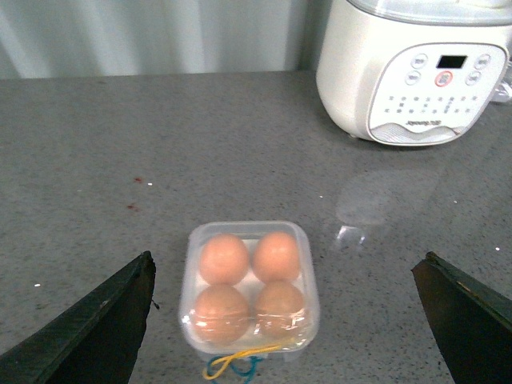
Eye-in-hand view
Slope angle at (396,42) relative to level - 73 deg
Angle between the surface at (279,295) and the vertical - 84 deg
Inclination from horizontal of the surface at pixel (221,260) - 21 deg
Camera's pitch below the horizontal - 44 deg
